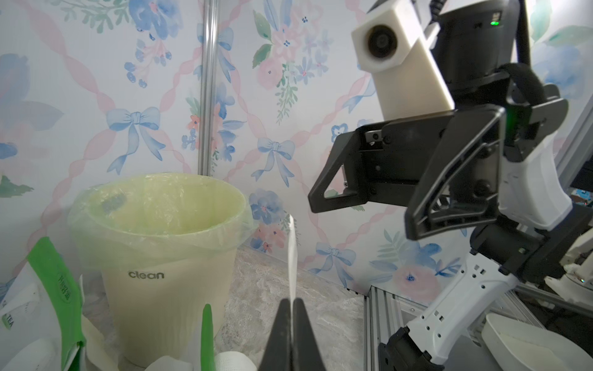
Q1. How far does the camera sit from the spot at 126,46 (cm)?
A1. It's roughly 50.0 centimeters from the lens.

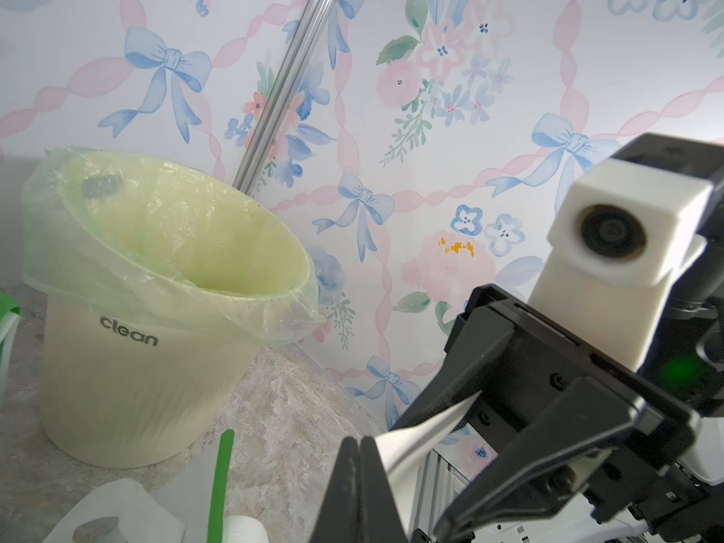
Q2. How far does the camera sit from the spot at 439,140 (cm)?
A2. It's roughly 61.6 centimeters from the lens.

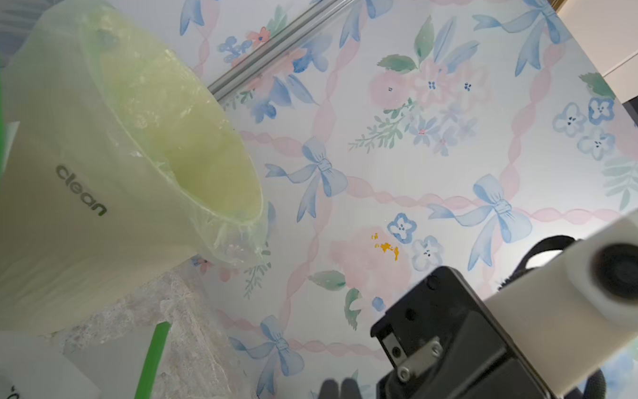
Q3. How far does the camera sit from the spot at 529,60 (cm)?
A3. It's roughly 64.5 centimeters from the lens.

